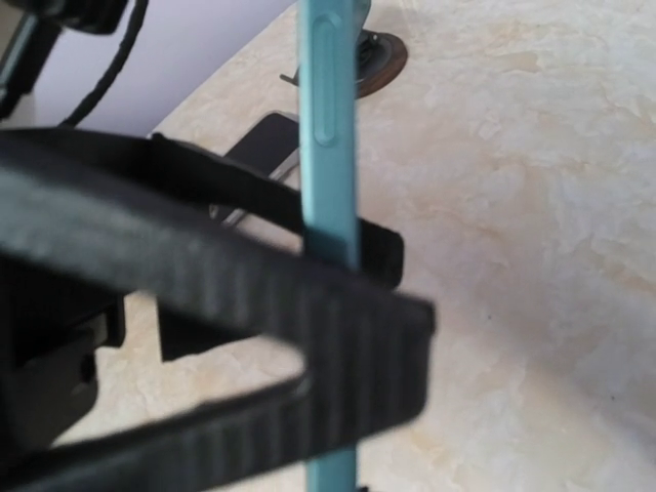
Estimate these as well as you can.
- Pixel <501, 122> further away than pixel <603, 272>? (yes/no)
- yes
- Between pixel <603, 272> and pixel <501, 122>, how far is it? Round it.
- 14 centimeters
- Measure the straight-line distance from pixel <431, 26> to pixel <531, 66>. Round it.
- 12 centimeters
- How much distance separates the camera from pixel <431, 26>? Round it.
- 47 centimeters
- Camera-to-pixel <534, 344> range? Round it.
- 26 centimeters
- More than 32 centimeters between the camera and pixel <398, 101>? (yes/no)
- yes
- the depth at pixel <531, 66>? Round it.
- 38 centimeters
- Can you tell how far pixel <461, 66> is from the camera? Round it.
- 42 centimeters
